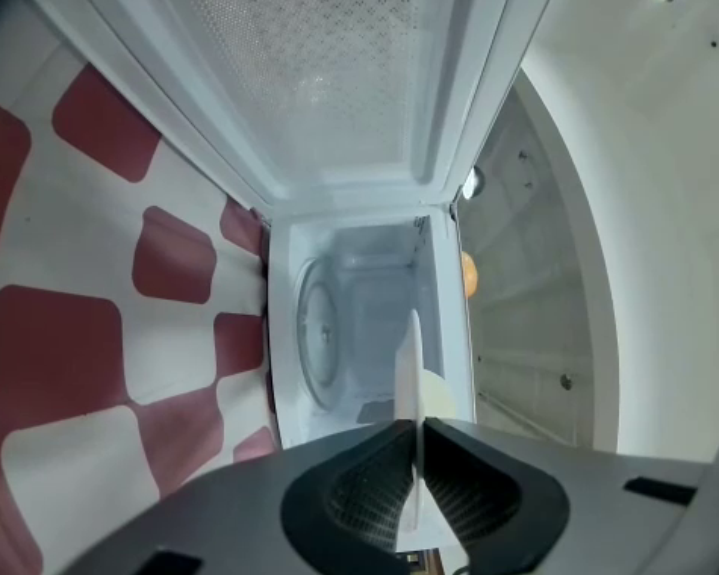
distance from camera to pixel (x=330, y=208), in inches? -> Maybe 10.8 in.
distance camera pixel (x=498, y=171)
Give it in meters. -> Around 3.372 m.
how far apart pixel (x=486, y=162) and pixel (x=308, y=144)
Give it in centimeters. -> 490.8 cm
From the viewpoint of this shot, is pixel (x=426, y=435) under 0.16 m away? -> yes
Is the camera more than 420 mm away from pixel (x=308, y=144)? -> no
